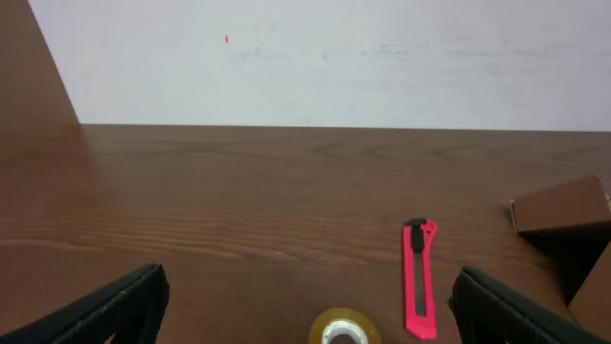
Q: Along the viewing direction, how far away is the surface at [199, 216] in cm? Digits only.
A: 39.1
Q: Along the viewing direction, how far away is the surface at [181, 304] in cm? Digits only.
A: 28.2
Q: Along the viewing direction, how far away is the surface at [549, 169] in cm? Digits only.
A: 46.0
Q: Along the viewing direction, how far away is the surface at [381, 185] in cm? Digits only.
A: 43.8
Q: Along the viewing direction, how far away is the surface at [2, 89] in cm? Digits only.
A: 51.3
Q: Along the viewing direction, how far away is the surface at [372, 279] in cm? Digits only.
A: 30.0
